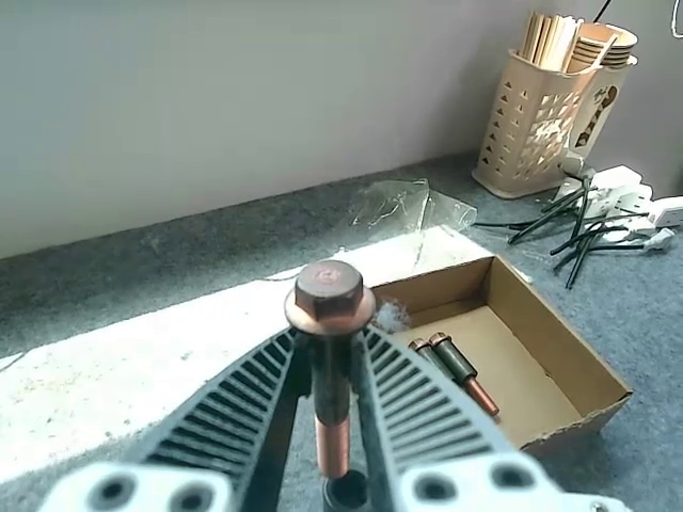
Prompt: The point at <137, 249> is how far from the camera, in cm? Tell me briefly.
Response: Estimated at 46.6 cm.

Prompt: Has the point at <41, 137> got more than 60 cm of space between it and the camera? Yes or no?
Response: no

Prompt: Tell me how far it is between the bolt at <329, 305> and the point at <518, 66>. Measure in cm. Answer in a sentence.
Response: I'd say 50.5 cm.

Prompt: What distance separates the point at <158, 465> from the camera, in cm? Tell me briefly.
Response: About 8.0 cm from the camera.

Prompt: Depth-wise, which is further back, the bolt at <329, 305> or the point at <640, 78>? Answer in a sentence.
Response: The point at <640, 78> is the more distant one.

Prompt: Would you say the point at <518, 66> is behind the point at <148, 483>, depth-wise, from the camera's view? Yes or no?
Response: yes

